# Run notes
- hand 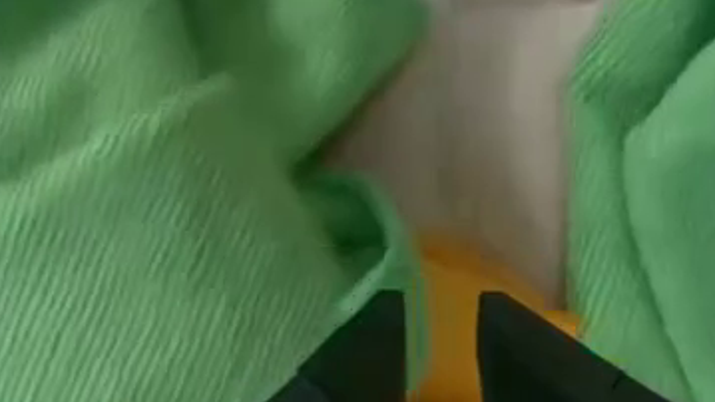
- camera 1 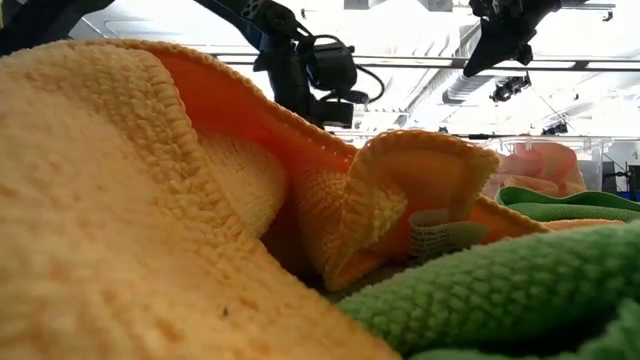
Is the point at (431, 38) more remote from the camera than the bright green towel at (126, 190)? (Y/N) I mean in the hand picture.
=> Y.
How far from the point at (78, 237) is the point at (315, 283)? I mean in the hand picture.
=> Estimated: 5 cm.
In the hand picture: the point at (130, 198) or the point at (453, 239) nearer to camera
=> The point at (130, 198) is nearer.
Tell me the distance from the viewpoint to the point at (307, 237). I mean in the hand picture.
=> I'd estimate 13 cm.
